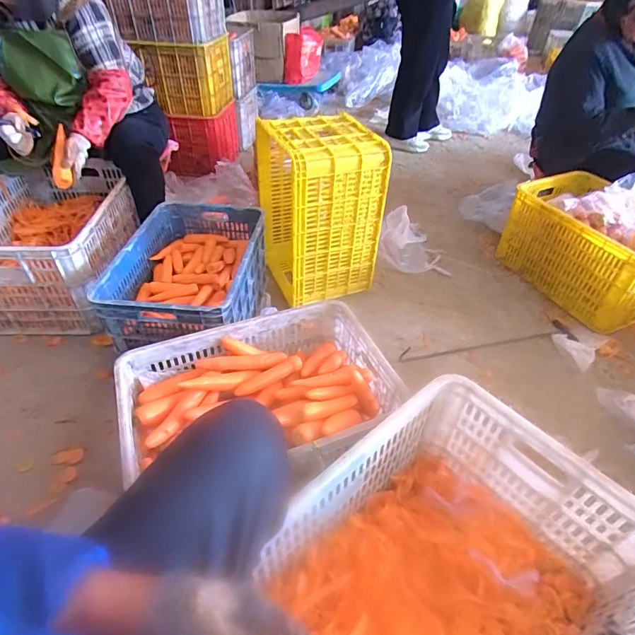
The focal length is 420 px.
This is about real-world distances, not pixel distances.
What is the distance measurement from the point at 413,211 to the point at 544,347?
2.899 ft

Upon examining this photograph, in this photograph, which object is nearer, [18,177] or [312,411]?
[312,411]

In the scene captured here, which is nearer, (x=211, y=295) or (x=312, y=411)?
(x=312, y=411)

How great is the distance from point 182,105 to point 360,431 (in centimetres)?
178.1

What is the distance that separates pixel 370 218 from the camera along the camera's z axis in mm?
1297

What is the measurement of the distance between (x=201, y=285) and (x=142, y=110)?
817 mm

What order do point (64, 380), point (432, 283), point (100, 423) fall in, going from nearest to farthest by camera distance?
point (100, 423)
point (64, 380)
point (432, 283)

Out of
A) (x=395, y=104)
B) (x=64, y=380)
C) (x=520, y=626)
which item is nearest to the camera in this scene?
(x=520, y=626)

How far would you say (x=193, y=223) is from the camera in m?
1.406

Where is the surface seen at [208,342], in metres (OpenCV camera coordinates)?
(-0.244, 0.056, 0.927)

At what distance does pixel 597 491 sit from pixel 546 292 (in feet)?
3.300

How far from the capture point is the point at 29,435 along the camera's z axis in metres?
1.046

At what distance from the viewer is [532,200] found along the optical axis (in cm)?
151.1

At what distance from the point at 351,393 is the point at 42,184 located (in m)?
1.393

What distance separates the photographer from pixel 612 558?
69.2 centimetres

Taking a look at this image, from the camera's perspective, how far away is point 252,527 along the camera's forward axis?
17.40 inches

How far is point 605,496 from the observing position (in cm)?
65.5

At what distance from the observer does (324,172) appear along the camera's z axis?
1113 mm

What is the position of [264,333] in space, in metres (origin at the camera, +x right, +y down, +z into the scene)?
(-0.126, 0.038, 0.981)

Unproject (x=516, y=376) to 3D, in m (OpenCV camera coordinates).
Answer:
(0.586, 0.174, 1.224)

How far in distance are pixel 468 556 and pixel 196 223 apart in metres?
1.208

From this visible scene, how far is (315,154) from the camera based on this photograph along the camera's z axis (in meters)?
1.107

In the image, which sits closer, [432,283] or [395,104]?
[432,283]
